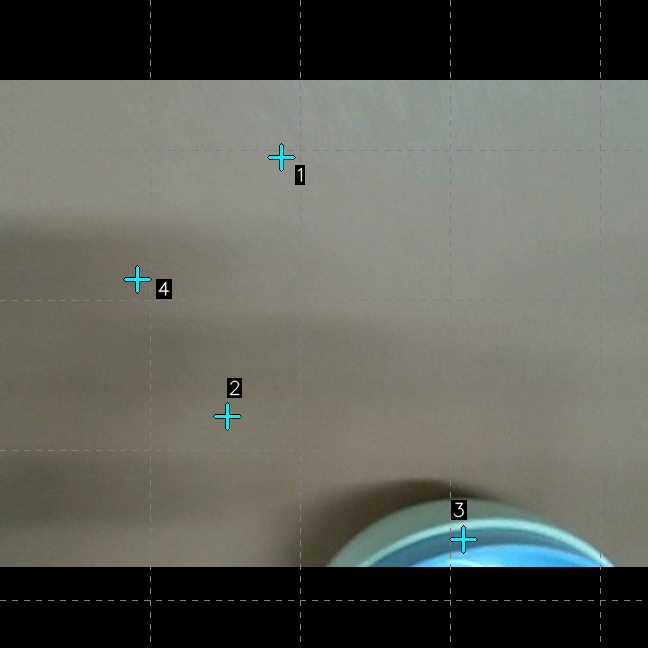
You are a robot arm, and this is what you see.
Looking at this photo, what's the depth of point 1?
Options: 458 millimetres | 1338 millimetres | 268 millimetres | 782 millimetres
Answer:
268 millimetres
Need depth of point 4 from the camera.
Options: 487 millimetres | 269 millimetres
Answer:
269 millimetres
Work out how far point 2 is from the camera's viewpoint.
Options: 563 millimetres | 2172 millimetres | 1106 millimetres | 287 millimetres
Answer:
287 millimetres
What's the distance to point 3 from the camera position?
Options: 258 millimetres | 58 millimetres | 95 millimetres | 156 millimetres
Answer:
258 millimetres
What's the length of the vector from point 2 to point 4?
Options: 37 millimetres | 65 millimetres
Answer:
65 millimetres
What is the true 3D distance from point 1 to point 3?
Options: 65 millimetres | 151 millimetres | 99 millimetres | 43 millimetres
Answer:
151 millimetres
